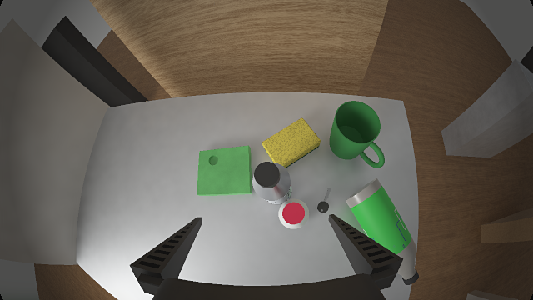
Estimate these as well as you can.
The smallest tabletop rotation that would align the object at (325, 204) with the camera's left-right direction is 66 degrees.
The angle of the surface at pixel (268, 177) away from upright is 90 degrees.
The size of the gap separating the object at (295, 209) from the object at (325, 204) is 20 millimeters.
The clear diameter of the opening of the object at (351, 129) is 75 millimeters.
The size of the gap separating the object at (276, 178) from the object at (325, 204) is 52 millimeters.
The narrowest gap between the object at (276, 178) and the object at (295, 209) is 5 millimeters.
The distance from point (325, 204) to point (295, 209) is 104 millimeters.
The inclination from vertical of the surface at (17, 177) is 0 degrees.
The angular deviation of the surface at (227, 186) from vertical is 90 degrees.
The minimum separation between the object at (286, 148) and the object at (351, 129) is 19 millimeters.
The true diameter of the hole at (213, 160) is 21 millimeters.
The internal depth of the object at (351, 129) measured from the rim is 81 millimeters.
